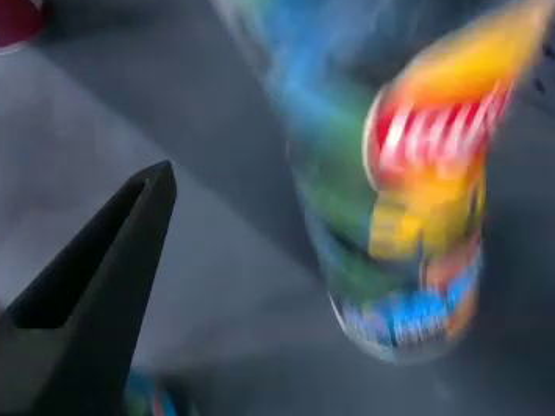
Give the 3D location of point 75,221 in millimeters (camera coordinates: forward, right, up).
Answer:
(284, -106, -7)

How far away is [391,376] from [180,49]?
247mm

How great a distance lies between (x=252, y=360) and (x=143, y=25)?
0.253 meters

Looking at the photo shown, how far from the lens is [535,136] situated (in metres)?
0.248

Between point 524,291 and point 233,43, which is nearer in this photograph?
point 524,291

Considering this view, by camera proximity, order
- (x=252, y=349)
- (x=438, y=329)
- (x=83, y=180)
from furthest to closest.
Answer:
(x=83, y=180) > (x=252, y=349) > (x=438, y=329)

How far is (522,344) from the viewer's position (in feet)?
0.649

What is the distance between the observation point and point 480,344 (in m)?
0.201

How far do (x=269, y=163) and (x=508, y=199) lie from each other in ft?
0.404

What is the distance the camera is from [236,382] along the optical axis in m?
0.217

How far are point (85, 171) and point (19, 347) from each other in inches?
9.39

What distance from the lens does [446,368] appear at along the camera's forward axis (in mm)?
199

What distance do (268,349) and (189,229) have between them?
0.253 feet

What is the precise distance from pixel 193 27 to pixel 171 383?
0.774ft

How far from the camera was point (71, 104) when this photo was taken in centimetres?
33.5

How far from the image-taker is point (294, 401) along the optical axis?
20.6cm

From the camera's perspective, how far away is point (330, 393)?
0.670 feet

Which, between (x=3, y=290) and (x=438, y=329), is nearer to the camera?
(x=438, y=329)

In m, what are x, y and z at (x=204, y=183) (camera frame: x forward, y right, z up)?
(0.278, -0.038, 0.013)

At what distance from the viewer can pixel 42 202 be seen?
0.295 metres

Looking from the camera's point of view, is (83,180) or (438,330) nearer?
(438,330)

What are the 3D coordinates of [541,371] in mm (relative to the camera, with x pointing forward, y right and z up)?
(191, 103, -64)

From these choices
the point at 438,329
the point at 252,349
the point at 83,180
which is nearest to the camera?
the point at 438,329
